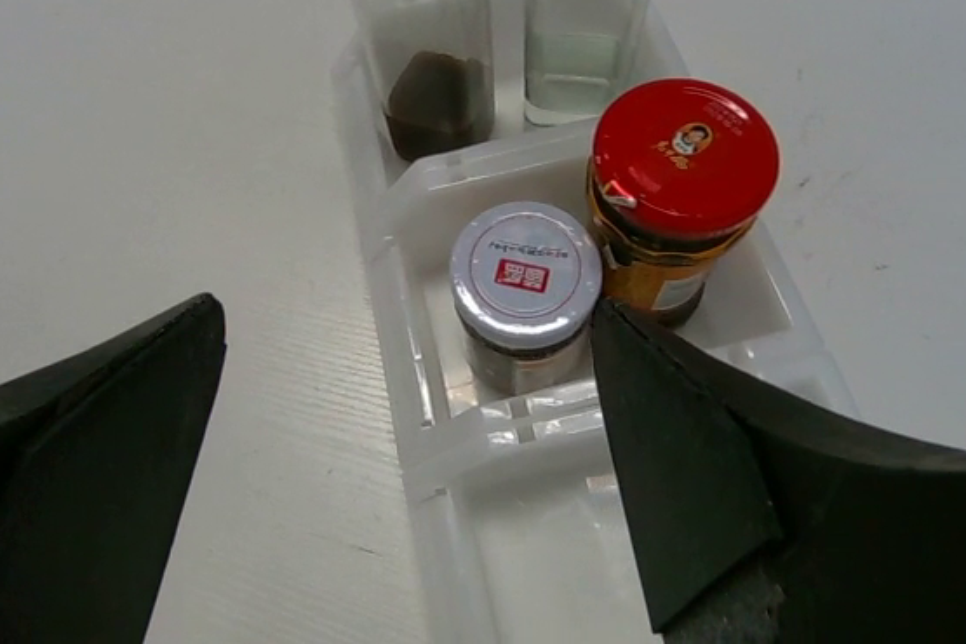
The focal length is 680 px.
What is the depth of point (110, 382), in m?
0.098
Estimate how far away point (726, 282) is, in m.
0.310
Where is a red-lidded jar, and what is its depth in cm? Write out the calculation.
Position in the image: (684, 161)
Edges: (593, 145), (738, 238)
Apparent size = √((738 - 593)² + (238 - 145)²) = 172 px
Physical size ≈ 6.1 cm
Distance = focal length · physical size / apparent size = 680 · 6.1 / 172 = 24.1 cm
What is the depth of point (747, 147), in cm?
24.1
